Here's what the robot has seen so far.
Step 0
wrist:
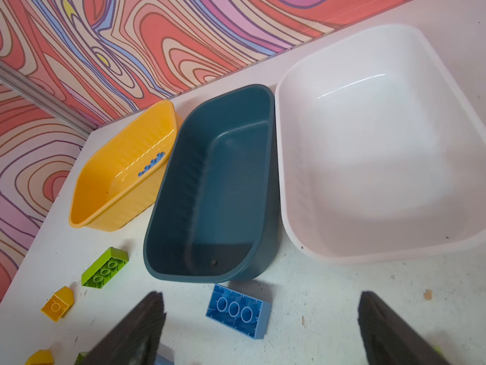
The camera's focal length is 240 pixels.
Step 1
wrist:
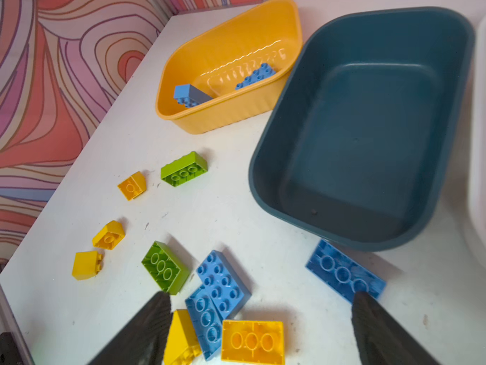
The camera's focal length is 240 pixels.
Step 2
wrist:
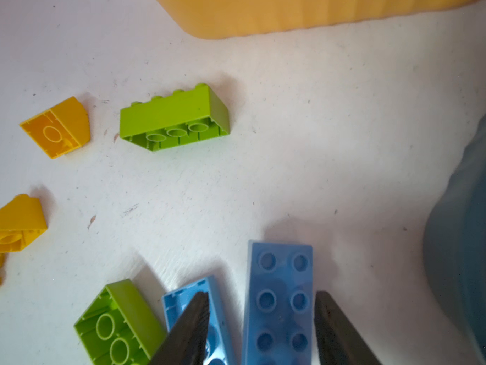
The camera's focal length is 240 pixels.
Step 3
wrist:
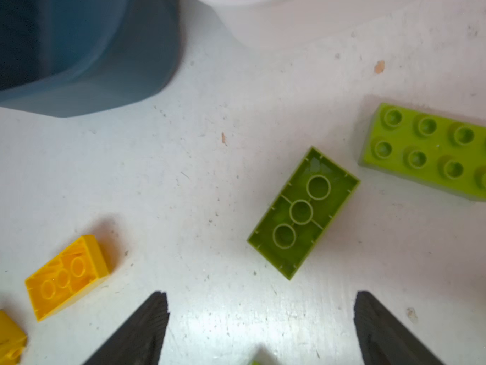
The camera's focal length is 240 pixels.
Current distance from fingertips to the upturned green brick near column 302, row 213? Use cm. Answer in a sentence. I'd put it at 5.7 centimeters.
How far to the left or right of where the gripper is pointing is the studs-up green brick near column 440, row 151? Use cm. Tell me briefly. Something like 9.4 centimeters right.
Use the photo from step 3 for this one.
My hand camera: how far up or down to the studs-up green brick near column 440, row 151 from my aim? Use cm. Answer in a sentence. Moving 4.1 centimeters up aligns it.
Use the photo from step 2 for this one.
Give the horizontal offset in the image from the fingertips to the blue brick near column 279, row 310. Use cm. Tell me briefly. About 1.1 centimeters right, I think.
